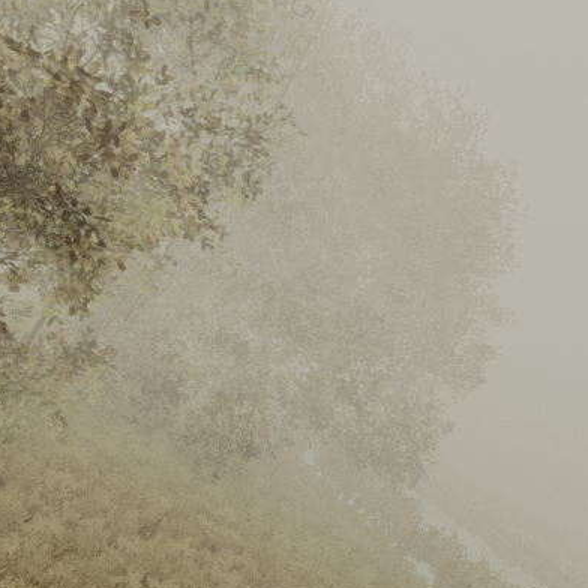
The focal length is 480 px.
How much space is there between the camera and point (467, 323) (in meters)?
20.0

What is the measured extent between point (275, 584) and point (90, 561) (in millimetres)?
4010

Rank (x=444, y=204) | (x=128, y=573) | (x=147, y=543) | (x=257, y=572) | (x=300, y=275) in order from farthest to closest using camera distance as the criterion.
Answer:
(x=444, y=204)
(x=300, y=275)
(x=257, y=572)
(x=147, y=543)
(x=128, y=573)

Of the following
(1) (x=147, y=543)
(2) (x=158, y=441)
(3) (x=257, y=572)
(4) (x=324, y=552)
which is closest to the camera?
(1) (x=147, y=543)

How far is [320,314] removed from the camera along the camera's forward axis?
52.3ft

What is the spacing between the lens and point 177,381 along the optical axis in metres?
14.0

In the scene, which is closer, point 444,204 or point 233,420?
point 233,420

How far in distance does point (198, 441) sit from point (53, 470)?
216 inches

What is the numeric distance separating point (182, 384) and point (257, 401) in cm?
244

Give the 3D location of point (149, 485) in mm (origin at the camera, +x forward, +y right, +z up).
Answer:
(10458, -3161, -4244)

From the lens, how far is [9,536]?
6827 millimetres

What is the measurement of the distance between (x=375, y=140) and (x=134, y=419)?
41.7ft

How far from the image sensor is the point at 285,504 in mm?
13556

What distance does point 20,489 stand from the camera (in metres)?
7.90

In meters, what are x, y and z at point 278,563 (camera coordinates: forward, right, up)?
(9.52, -0.32, -5.63)

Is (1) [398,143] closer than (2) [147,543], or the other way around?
(2) [147,543]

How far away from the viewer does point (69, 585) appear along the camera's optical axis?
646 centimetres

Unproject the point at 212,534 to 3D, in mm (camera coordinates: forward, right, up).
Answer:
(10004, -1744, -5203)

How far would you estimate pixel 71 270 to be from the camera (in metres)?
5.57

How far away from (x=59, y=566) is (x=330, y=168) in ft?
47.4

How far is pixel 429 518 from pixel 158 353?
78.7 ft

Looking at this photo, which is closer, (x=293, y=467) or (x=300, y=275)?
(x=300, y=275)
